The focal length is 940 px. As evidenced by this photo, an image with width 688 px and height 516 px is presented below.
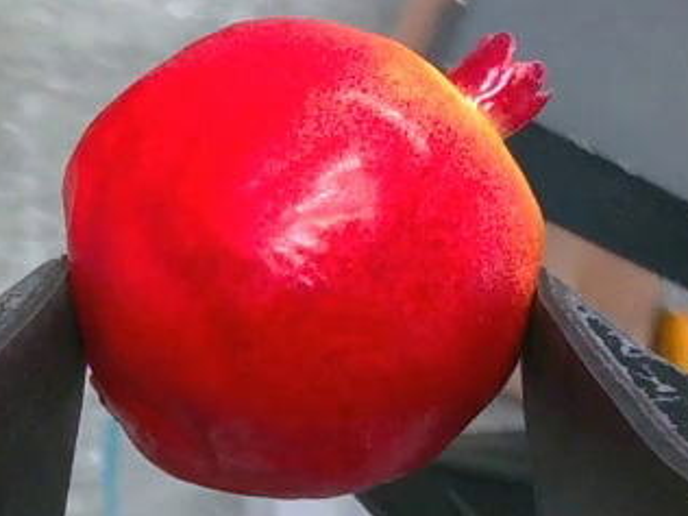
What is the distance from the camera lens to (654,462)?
82mm

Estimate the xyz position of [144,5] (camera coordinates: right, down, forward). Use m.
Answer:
(-0.102, -0.129, 0.471)

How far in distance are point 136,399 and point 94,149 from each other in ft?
0.110

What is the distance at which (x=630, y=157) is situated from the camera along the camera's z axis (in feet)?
0.704

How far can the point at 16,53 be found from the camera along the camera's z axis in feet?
1.431

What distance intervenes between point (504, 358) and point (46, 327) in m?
0.060

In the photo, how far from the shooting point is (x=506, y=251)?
0.126 m

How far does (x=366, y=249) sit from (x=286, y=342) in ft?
0.048

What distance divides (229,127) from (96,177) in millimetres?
20

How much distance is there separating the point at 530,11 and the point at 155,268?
0.134 metres

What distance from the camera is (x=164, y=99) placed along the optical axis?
122 millimetres

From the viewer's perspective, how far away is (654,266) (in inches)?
10.02

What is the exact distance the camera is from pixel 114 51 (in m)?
0.459

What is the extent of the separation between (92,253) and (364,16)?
440 millimetres

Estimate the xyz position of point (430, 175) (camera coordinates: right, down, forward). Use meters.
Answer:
(0.011, -0.011, 0.119)

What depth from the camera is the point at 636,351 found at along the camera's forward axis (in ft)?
0.353

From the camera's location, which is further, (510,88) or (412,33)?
(412,33)

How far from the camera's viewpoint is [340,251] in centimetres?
11.3

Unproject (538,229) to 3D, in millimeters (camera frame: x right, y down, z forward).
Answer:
(28, -4, 135)
